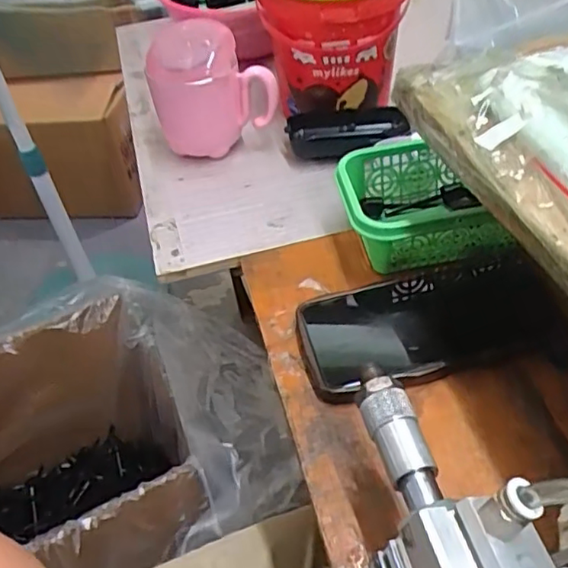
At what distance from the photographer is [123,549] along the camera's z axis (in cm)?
62.2

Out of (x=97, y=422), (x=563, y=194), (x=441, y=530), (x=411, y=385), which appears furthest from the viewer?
(x=97, y=422)

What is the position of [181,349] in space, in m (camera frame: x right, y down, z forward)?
(-0.120, 0.077, 0.710)

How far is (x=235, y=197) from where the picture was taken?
0.518 meters

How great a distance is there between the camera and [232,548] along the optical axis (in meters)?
0.478

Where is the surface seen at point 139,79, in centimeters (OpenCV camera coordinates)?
(-15.9, -22.6, 66.8)

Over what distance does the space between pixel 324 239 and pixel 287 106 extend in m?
0.155

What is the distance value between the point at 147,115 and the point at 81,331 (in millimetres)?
322

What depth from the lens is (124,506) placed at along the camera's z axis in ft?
1.952

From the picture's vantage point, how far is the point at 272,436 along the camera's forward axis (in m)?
0.639

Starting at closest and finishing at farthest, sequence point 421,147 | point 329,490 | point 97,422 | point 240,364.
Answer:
point 329,490
point 421,147
point 240,364
point 97,422

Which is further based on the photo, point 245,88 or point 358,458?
point 245,88

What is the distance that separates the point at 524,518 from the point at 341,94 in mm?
412

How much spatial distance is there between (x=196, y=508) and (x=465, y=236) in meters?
0.413

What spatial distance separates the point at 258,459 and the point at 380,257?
325 millimetres

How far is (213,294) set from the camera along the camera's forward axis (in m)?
1.409

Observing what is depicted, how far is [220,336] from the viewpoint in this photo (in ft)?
2.676

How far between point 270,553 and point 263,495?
0.135 m

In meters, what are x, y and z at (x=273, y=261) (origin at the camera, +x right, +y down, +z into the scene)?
(-0.008, -0.017, 0.454)

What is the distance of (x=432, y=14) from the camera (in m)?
0.783

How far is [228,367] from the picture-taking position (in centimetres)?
78.7

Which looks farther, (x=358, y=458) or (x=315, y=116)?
(x=315, y=116)

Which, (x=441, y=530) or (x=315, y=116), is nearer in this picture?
(x=441, y=530)
